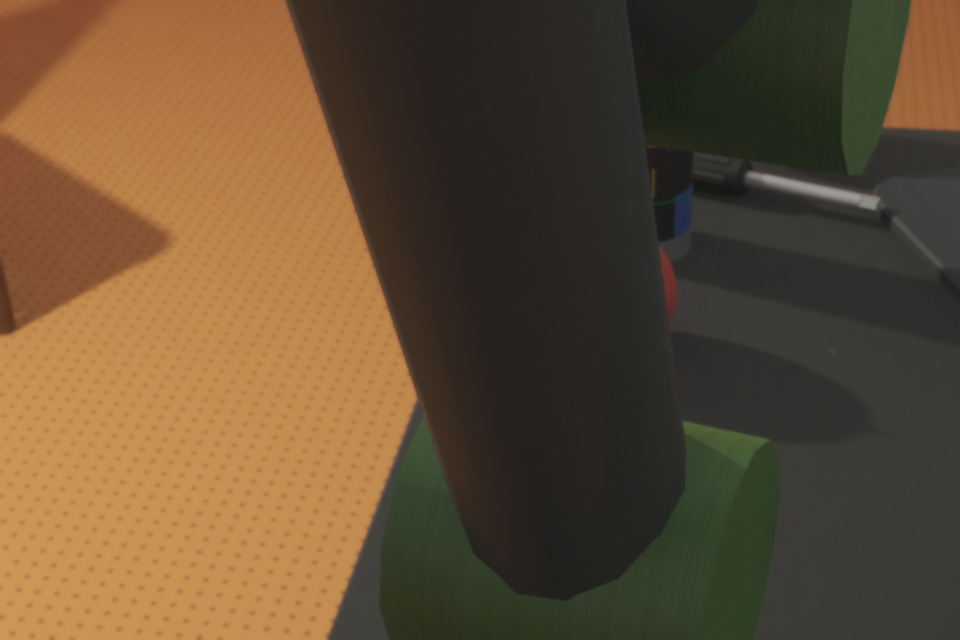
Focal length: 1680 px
Is the spot at x=911, y=220 set back farther from the camera than the spot at x=6, y=0? -> No.
In this photo, does the screwdriver located at x=744, y=178 lie less than 2 meters from the point the shot was taken from? -> Yes.
Work out how far the spot at x=71, y=373 is from the camera's viewpoint. Measure in m. Tell me briefly. -> 2.23 meters, roughly.
